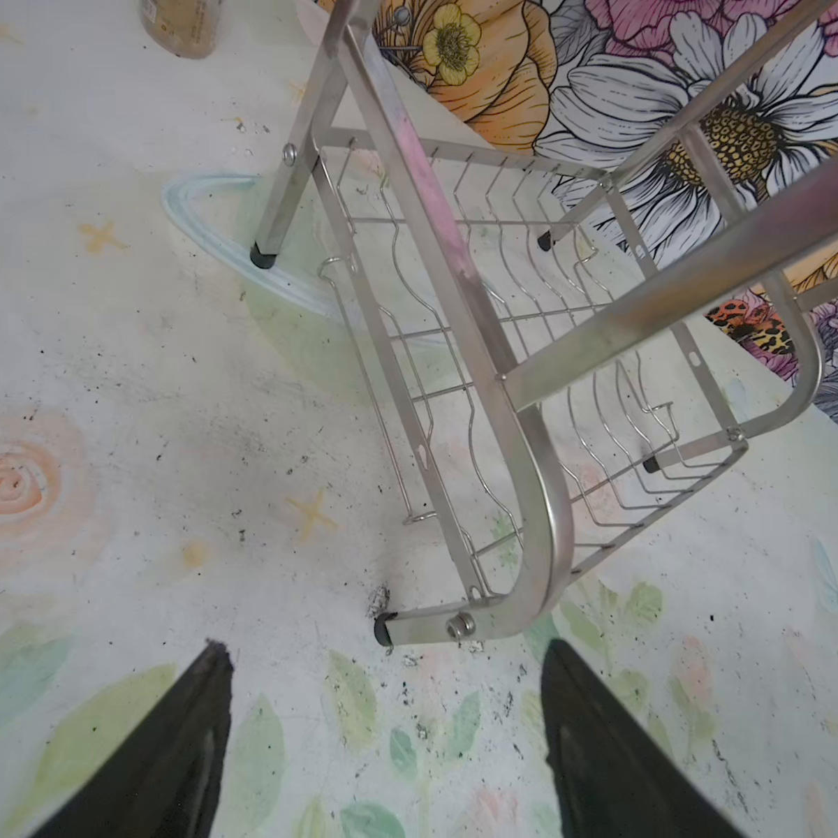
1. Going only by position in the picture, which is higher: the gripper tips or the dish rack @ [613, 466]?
the dish rack @ [613, 466]
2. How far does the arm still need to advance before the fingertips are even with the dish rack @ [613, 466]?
about 10.9 in
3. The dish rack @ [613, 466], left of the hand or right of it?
right
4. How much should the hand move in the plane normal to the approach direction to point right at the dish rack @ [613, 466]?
7.5 in to the right, then 5.4 in down
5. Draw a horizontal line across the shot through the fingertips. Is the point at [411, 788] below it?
yes
